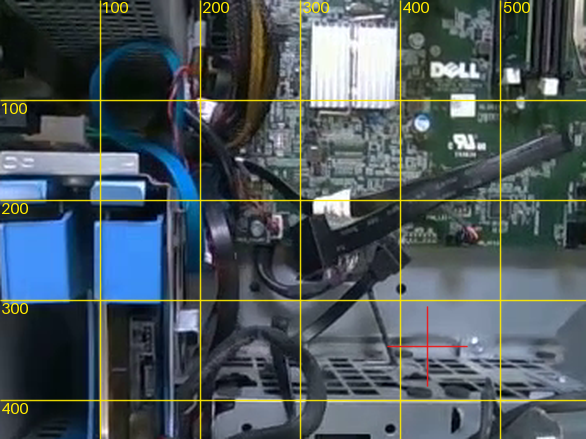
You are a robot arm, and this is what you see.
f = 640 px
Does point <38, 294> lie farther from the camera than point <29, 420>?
No.
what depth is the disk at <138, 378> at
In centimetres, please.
Roughly 20.5cm.
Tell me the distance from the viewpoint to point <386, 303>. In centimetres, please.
The depth is 36.1cm.
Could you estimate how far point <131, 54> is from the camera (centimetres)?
Approximately 26.0cm.
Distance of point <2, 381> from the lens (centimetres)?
Estimated at 23.7cm.
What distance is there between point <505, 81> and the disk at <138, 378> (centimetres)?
Best guess: 23.7cm.
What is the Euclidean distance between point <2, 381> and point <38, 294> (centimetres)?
Best guess: 6.6cm.
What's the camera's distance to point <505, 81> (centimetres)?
Somewhere near 33.6cm.
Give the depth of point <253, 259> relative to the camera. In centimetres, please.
34.3cm or so.
